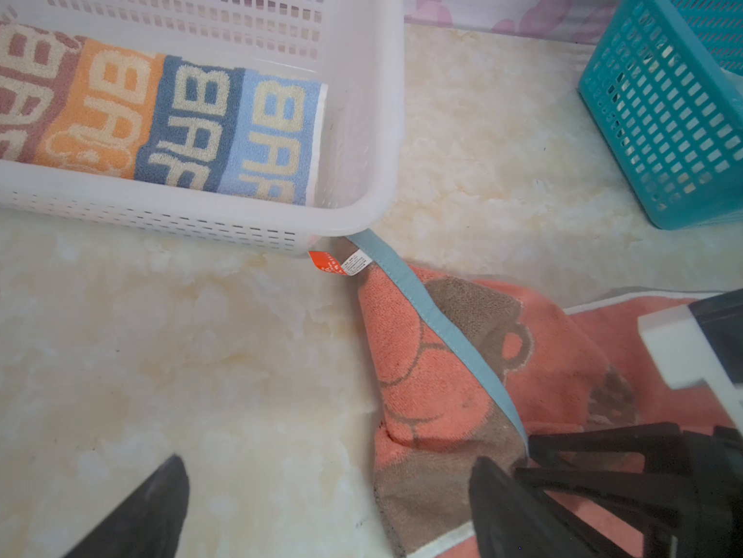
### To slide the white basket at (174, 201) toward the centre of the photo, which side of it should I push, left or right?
left

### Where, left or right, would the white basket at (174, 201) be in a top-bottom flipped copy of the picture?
left

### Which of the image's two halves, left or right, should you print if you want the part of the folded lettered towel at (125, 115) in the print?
left

